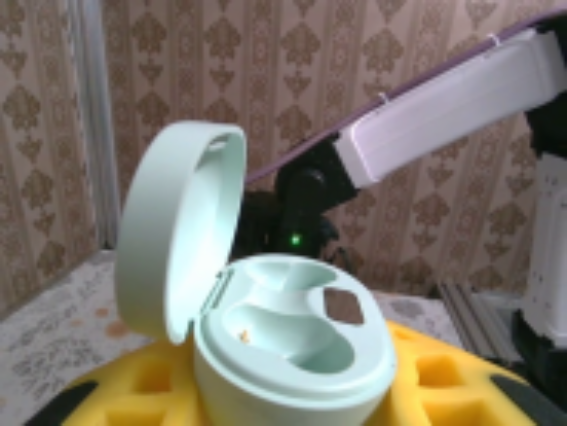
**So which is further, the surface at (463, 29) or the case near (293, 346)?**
surface at (463, 29)

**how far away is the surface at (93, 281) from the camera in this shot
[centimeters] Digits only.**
62.4

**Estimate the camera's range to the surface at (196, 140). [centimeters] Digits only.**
6.4

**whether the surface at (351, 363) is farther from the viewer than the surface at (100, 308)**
no

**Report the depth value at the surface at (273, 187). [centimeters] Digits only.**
69.7

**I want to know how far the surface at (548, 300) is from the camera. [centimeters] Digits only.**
34.2

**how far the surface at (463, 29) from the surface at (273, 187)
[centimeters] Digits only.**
42.5

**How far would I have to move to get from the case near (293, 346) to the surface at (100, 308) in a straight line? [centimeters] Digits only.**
58.9

